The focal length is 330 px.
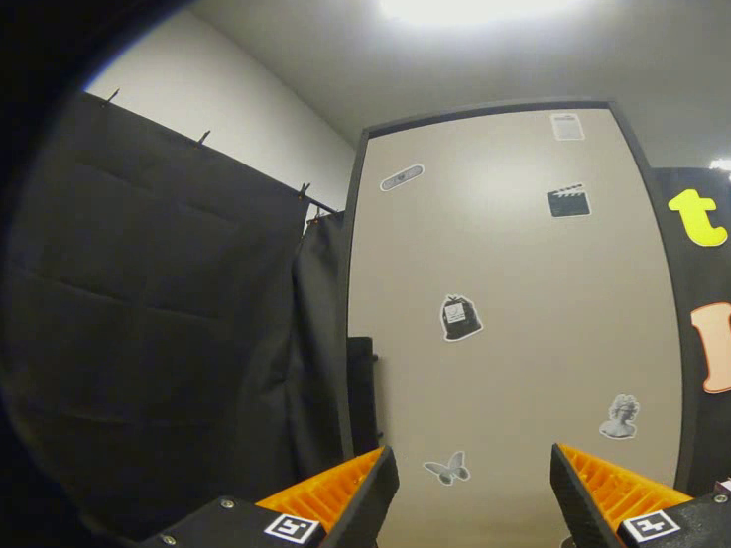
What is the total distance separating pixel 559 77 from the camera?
1.53 metres

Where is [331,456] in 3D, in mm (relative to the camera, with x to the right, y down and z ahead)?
(-172, 702, 949)

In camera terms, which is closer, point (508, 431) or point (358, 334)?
point (508, 431)

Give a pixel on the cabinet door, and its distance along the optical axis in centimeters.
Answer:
(522, 340), 26.5 centimeters

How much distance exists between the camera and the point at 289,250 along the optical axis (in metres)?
1.39

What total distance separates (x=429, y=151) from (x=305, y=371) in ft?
2.98

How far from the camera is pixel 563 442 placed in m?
0.21

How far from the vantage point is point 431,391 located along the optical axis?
0.972ft

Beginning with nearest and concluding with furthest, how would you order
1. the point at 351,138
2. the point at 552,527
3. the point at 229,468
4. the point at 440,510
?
the point at 552,527 < the point at 440,510 < the point at 229,468 < the point at 351,138

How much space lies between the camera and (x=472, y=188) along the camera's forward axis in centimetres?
34.6

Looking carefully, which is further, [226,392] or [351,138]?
[351,138]

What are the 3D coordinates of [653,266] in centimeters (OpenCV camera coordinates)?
(27.4, -1.8, 21.5)

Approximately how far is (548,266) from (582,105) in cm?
29.3

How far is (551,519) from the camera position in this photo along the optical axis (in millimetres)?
185

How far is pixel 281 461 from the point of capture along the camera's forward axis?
95.2 centimetres

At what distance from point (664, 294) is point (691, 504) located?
0.874 ft

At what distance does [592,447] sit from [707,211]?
48.72 inches

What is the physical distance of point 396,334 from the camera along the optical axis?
336 mm
